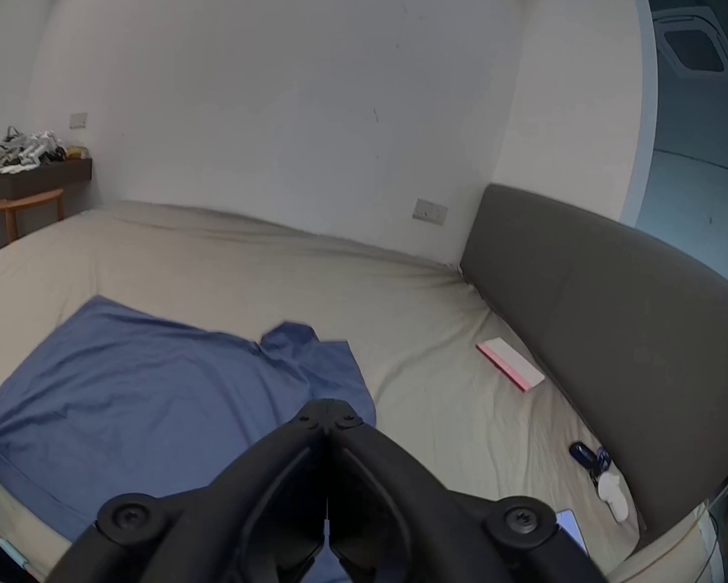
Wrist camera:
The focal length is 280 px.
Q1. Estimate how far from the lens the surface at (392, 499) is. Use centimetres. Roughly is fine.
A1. 6 centimetres

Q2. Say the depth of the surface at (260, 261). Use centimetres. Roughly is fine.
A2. 94 centimetres

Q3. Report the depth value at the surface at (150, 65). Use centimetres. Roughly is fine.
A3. 87 centimetres

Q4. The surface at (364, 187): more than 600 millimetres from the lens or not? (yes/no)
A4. Yes

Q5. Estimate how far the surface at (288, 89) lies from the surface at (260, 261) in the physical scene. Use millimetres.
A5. 855 millimetres

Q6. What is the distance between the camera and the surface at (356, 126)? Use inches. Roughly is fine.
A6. 47 inches

